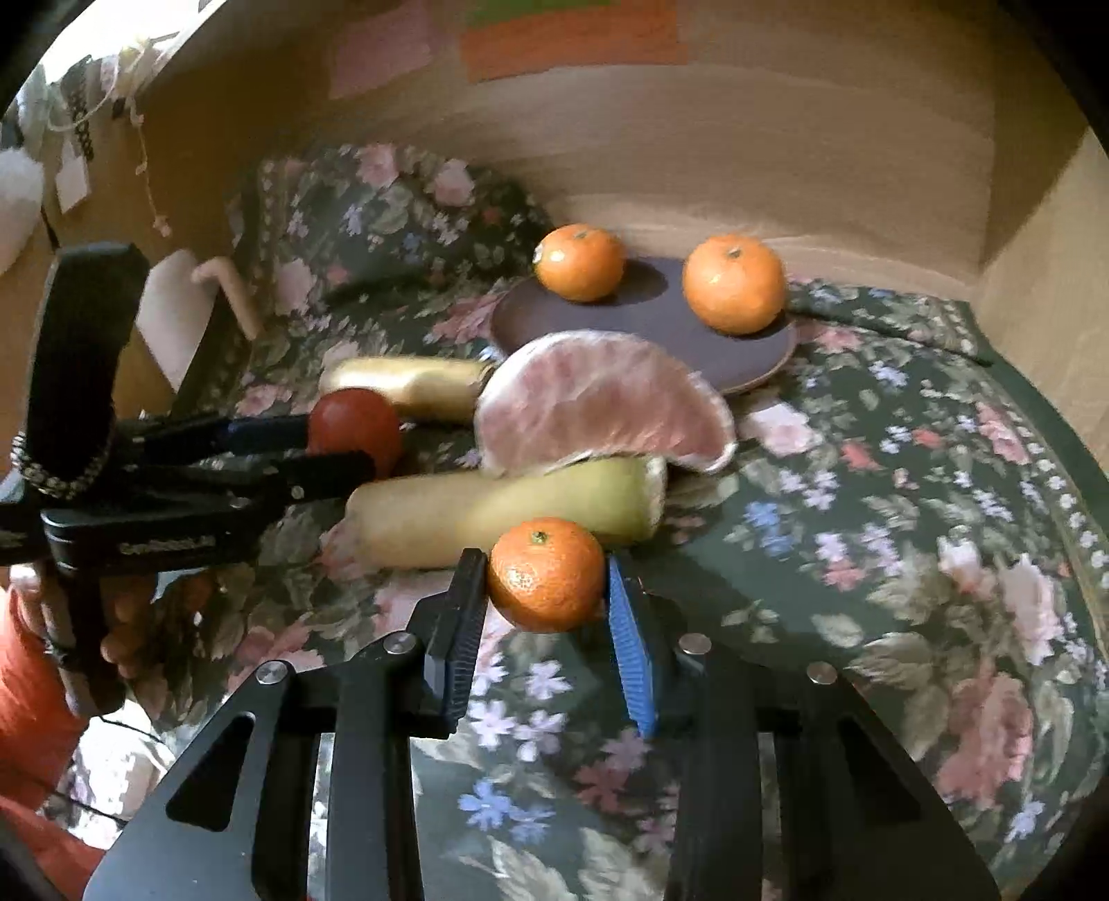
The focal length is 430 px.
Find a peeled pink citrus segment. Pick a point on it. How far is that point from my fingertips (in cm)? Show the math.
Where the fingertips would meet: pixel (546, 577), depth ~ 12.9 cm
Peeled pink citrus segment: pixel (568, 398), depth ~ 14.6 cm
Ahead = object depth - fingertip depth = 14.6 - 12.9 = 1.7 cm
Right of the fingertips ~ 0.8 cm
Down from the fingertips ~ -5.7 cm
Total distance = sqrt(ahead**2 + right**2 + down**2) = sqrt(1.7**2 + 0.8**2 + (-5.7)**2) = 6.0 cm
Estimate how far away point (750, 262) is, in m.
0.210
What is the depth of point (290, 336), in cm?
34.7
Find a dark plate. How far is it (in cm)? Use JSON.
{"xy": [649, 305], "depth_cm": 28.6}
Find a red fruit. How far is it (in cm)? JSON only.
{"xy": [348, 421], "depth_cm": 17.3}
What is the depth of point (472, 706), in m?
0.113
